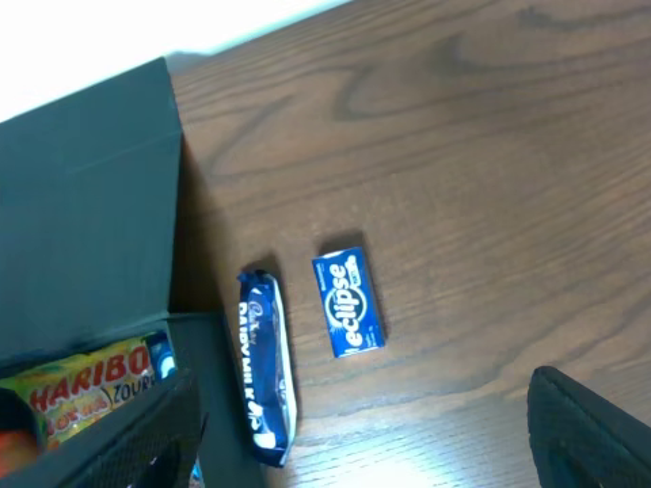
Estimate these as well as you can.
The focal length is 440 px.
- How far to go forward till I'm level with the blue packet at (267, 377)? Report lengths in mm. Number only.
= 188
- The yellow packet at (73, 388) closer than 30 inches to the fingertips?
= Yes.
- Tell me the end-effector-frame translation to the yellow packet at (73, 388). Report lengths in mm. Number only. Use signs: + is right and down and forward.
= -231, 183, 198
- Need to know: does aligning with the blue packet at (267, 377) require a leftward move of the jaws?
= Yes.
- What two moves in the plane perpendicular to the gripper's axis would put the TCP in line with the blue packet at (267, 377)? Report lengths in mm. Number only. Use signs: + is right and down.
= -70, 161
